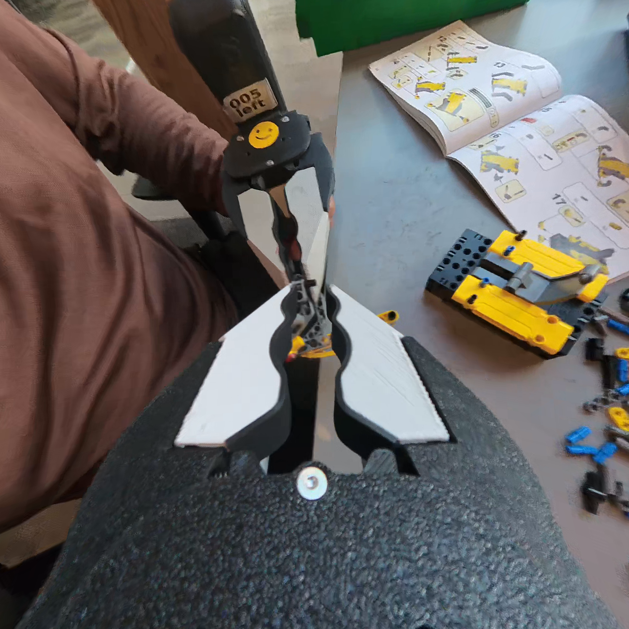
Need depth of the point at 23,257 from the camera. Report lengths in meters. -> Looks like 0.201 meters.
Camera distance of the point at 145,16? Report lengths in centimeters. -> Somewhere near 55.5 centimeters.
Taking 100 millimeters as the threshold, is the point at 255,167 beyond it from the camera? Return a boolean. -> True
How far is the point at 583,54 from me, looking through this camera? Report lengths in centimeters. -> Maybe 28.2 centimeters.
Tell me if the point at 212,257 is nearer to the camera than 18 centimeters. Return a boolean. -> False
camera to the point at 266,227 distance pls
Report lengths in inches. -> About 7.6 inches.
